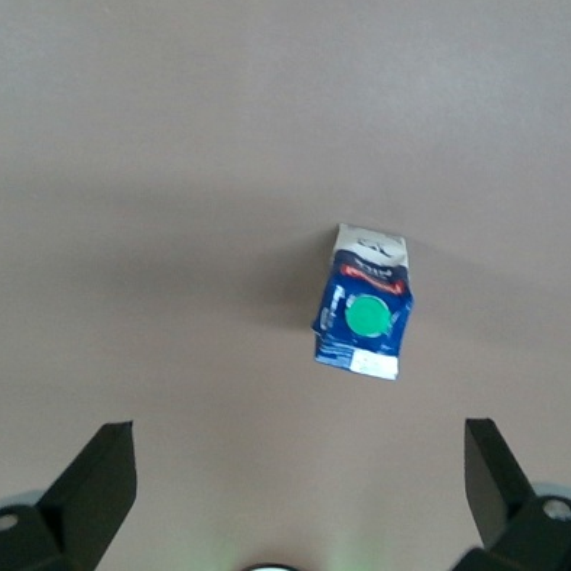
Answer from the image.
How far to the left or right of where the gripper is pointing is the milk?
right 0.034 meters
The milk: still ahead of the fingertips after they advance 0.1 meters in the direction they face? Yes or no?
yes
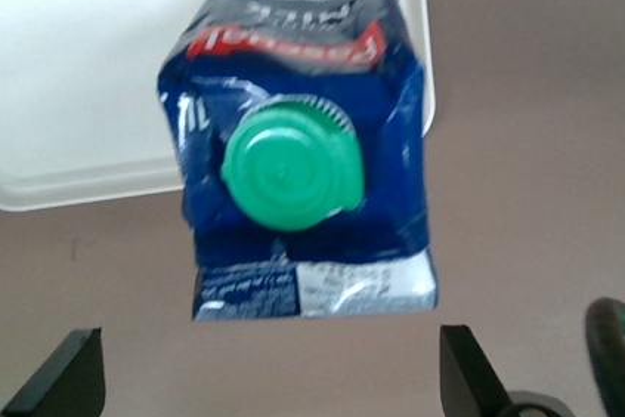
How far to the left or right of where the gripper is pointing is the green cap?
right 0.007 meters
